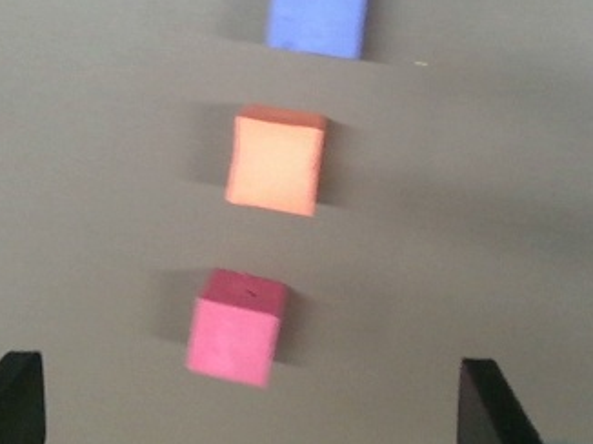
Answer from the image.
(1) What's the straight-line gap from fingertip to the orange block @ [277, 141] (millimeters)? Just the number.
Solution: 329
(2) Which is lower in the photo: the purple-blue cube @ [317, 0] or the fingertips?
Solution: the fingertips
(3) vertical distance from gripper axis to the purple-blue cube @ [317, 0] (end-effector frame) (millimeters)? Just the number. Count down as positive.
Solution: -122
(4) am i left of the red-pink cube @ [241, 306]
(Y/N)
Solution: N
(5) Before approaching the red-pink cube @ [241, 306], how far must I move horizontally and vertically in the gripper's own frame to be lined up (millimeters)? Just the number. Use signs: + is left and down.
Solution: (31, 98)
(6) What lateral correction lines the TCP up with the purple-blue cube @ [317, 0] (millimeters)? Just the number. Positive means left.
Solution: -23
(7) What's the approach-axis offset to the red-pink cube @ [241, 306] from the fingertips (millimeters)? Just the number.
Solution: 349
